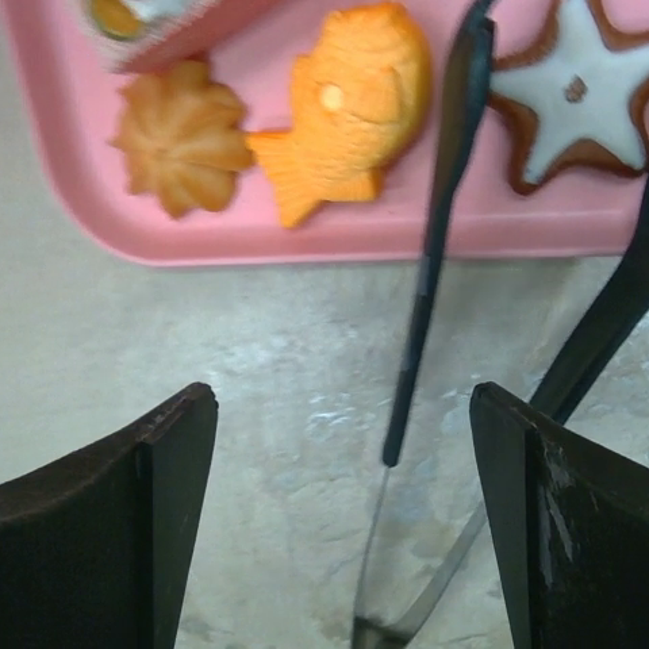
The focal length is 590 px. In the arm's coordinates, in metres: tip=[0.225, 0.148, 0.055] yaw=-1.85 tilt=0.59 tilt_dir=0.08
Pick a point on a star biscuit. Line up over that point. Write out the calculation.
Star biscuit: pixel (576, 75)
Where the gripper would land: (376, 333)
Error right in the image: about 0.051 m
Error up in the image: about 0.076 m
Image right, in the arm's axes = (cos(yaw), sin(yaw)) = (cos(-1.85), sin(-1.85)) = (-0.276, -0.961)
Image up, in the arm's axes = (-sin(yaw), cos(yaw)) = (0.961, -0.276)
Move = error right * image right + error up * image up = 0.051 * (-0.276, -0.961) + 0.076 * (0.961, -0.276) = (0.059, -0.070) m
New position = tip + move = (0.225, 0.148) + (0.059, -0.070) = (0.284, 0.078) m
Length of the move = sqrt(0.059^2 + (-0.070)^2) = 0.092 m
Lined up before moving (within 0.02 m)? 0.092 >= 0.02, so no
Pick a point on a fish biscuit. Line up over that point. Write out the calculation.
Fish biscuit: pixel (353, 102)
Where the gripper would land: (376, 333)
Error right in the image: about -0.002 m
Error up in the image: about 0.070 m
Image right, in the arm's axes = (cos(yaw), sin(yaw)) = (cos(-1.85), sin(-1.85)) = (-0.276, -0.961)
Image up, in the arm's axes = (-sin(yaw), cos(yaw)) = (0.961, -0.276)
Move = error right * image right + error up * image up = -0.002 * (-0.276, -0.961) + 0.070 * (0.961, -0.276) = (0.068, -0.017) m
New position = tip + move = (0.225, 0.148) + (0.068, -0.017) = (0.293, 0.131) m
Length of the move = sqrt(0.068^2 + (-0.017)^2) = 0.070 m
Lined up before moving (within 0.02 m)? 0.070 >= 0.02, so no
